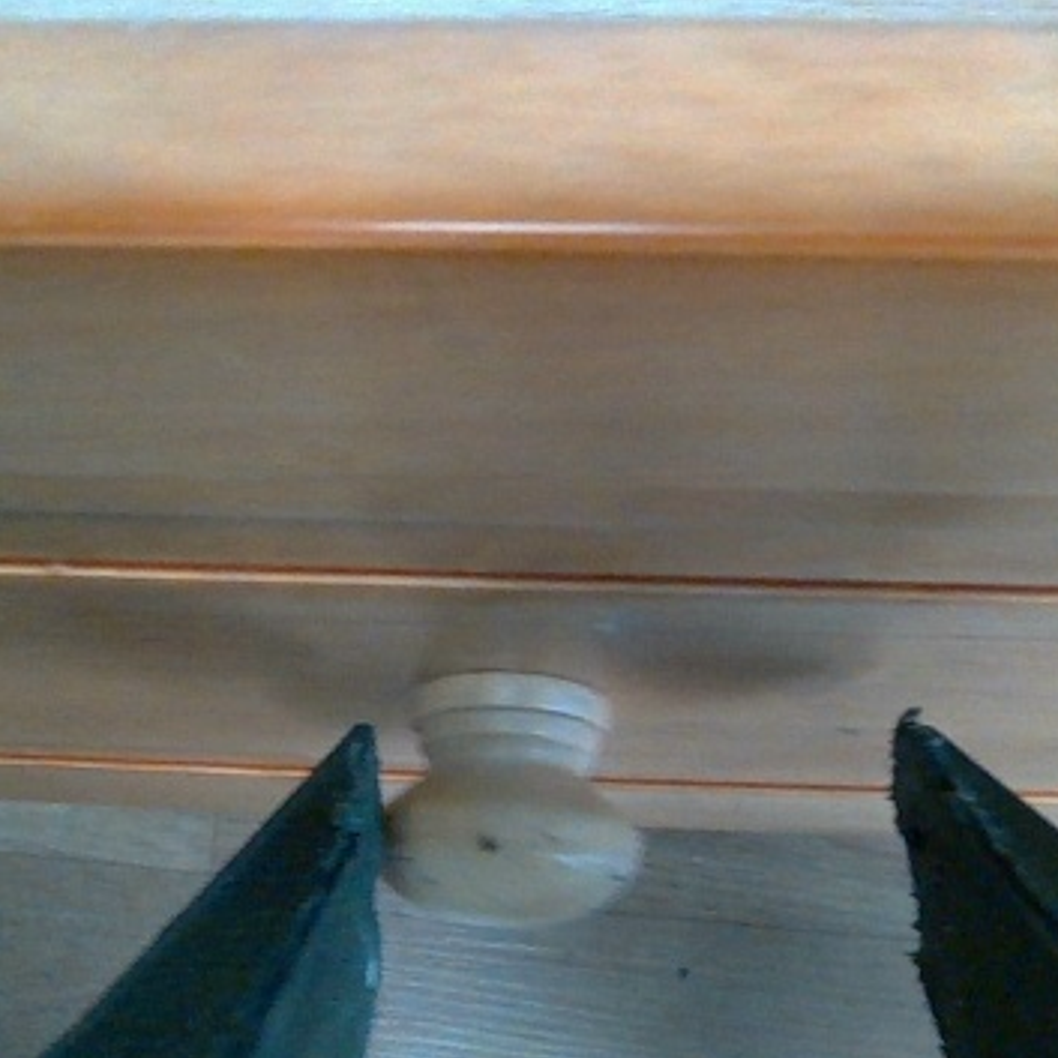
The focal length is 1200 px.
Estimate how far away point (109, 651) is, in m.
0.10
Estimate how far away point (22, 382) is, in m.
0.07
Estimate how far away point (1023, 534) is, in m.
0.07
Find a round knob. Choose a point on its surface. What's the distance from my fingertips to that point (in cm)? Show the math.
Where the fingertips would meet: pixel (620, 758), depth ≈ 10.0 cm
Round knob: pixel (511, 795), depth ≈ 9.5 cm
Ahead = object depth − fingertip depth = 9.5 − 10.0 = -0.5 cm
Right of the fingertips ≈ -0.9 cm
Down from the fingertips ≈ 0.2 cm
Distance = √(ahead² + right² + down²) = √((-0.5)² + (-0.9)² + 0.2²) = 1.0 cm
